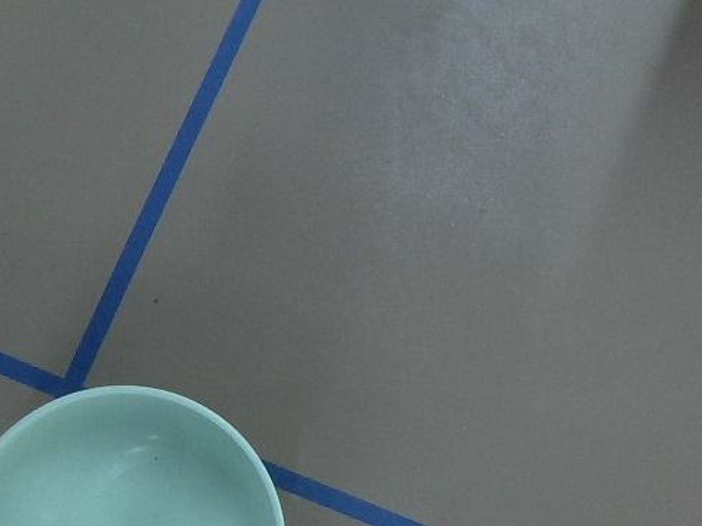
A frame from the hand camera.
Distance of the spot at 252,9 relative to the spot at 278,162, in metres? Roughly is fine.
Looks like 0.08 meters.
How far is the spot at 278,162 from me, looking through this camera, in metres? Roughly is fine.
0.35 meters.
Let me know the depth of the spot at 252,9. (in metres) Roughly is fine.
Roughly 0.35 meters from the viewpoint.
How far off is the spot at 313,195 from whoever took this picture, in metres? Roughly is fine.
Maybe 0.34 meters.
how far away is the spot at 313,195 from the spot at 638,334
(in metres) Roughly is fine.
Roughly 0.18 meters in a straight line.
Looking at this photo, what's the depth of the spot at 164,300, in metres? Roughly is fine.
Roughly 0.33 meters from the viewpoint.
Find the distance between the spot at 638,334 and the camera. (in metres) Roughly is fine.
It's about 0.34 meters away.
